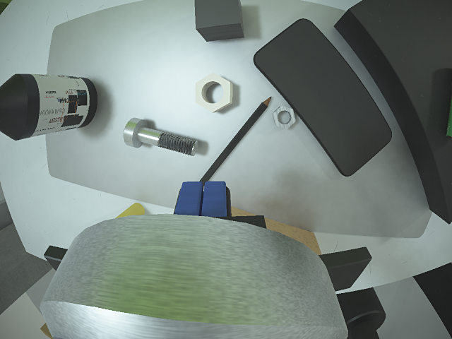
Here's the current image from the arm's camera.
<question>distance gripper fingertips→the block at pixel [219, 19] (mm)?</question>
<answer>142 mm.</answer>
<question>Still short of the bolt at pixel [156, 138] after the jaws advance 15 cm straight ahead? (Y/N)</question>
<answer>N.</answer>
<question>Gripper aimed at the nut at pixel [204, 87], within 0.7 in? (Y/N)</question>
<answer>N.</answer>
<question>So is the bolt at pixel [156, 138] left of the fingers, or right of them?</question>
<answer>Left.</answer>
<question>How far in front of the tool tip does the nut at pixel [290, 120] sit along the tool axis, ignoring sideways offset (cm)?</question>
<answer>9.8 cm.</answer>
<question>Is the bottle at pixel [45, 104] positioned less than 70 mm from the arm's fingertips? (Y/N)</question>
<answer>N.</answer>
